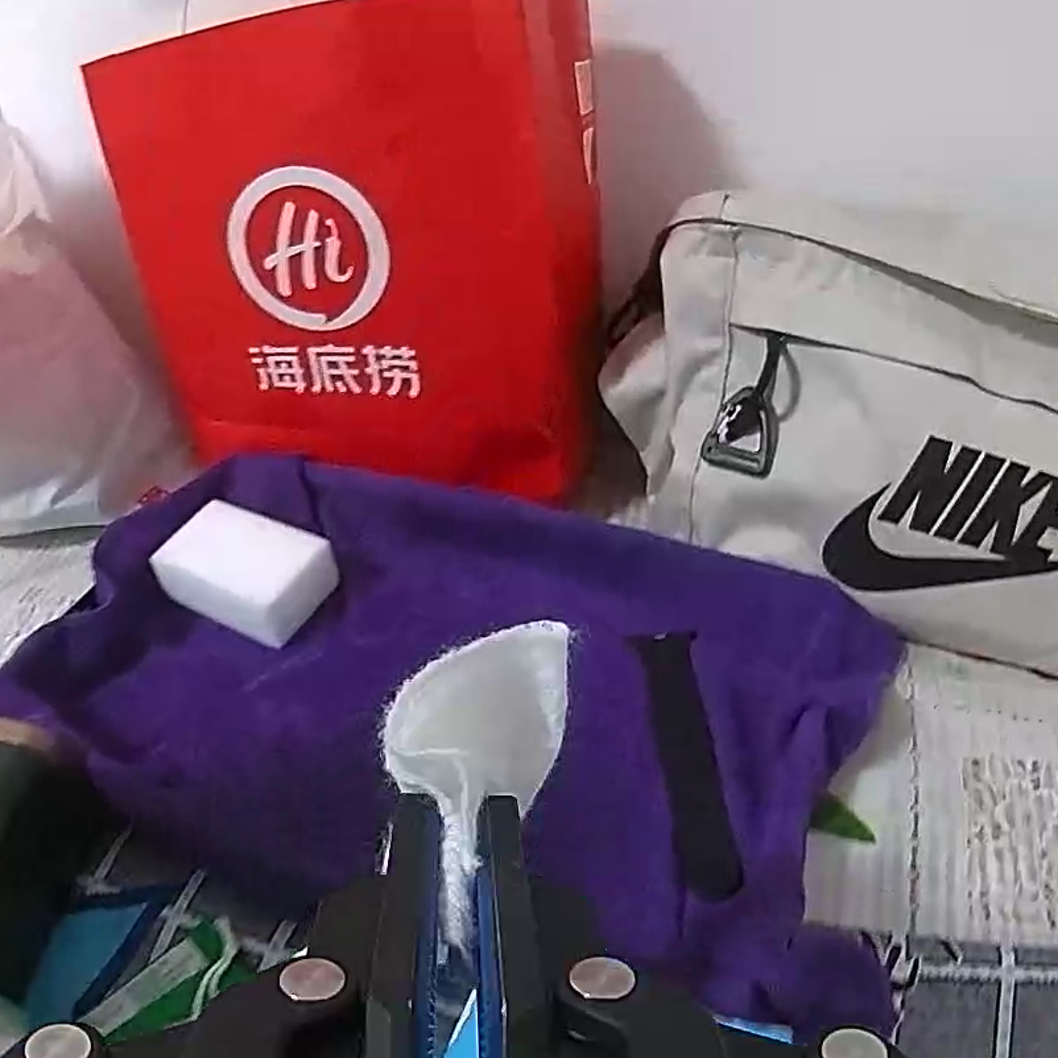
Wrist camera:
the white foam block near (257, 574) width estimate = 5.7 centimeters
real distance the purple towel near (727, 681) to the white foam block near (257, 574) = 21.5 centimeters
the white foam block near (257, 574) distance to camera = 36.8 centimeters
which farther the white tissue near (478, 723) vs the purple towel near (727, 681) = the purple towel
